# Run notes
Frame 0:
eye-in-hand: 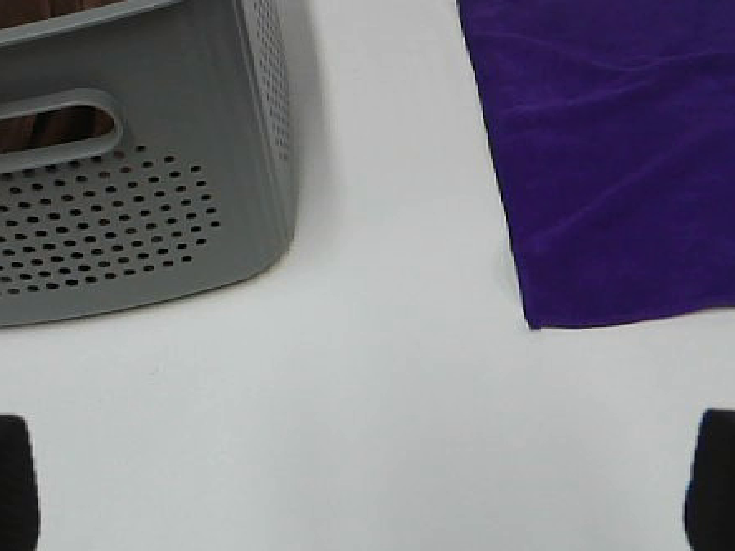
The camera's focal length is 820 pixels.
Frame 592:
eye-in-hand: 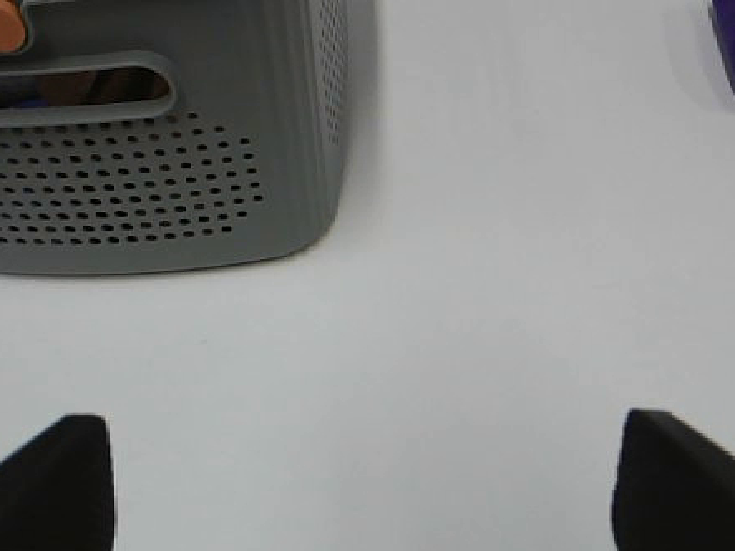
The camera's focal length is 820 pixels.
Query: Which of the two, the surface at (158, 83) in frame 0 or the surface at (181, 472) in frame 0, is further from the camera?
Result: The surface at (181, 472) in frame 0.
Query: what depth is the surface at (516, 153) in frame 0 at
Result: Roughly 52.0 cm.
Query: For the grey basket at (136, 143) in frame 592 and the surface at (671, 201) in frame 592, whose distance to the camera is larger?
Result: The surface at (671, 201) in frame 592.
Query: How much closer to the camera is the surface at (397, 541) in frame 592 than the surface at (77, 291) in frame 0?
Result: 7.8 cm.
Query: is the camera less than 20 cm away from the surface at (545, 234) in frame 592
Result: No.
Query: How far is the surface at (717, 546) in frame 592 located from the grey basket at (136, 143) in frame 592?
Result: Roughly 34.5 cm.
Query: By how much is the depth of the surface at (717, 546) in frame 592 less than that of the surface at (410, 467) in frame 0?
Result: 30.0 cm.
